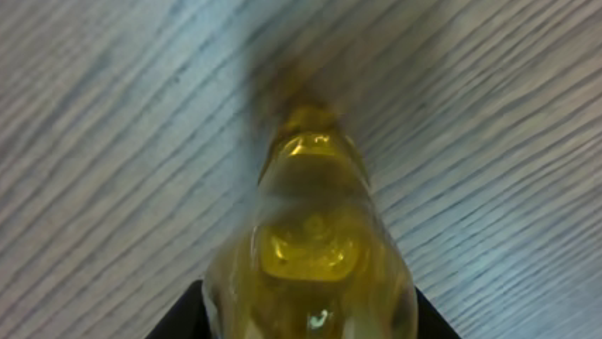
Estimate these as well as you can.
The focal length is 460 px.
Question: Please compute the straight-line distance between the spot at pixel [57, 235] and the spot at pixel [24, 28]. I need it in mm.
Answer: 95mm

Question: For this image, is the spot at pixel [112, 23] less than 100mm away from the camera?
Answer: no

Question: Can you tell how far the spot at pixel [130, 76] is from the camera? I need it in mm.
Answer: 198mm

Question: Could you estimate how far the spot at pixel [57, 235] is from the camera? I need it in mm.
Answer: 223mm

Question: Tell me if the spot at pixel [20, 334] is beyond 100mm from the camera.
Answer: yes

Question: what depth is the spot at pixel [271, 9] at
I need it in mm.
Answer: 189mm

